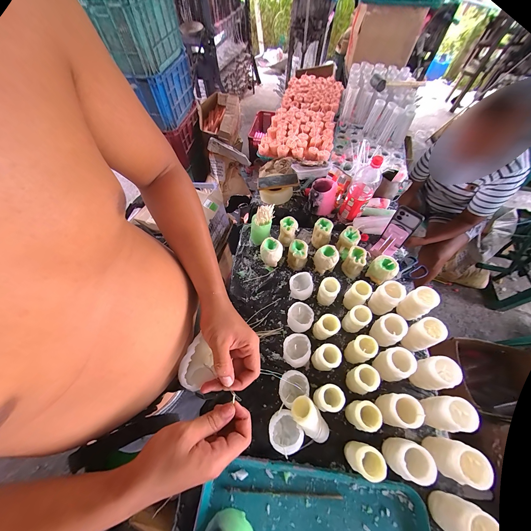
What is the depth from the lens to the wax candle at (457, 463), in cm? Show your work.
Edge pixels: (421, 443), (493, 479)
Actual size across the line of sight ≈ 15.9 cm
Apparent size = √((493 − 421)² + (479 − 443)²) = 80 px
Focal length ≈ 220 px
Depth = focal length × actual size / apparent size = 220 × 15.9 / 80 = 43.7 cm
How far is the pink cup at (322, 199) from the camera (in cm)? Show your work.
Edge pixels: (322, 177), (322, 216)
Actual size across the line of sight ≈ 14.8 cm
Apparent size = 216 − 177 = 39 px
Depth = focal length × actual size / apparent size = 220 × 14.8 / 39 = 83.5 cm
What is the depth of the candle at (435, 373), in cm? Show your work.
Edge pixels: (408, 378), (461, 370)
Actual size across the line of sight ≈ 12.8 cm
Apparent size = √((461 − 408)² + (378 − 370)²) = 54 px
Depth = focal length × actual size / apparent size = 220 × 12.8 / 54 = 52.1 cm
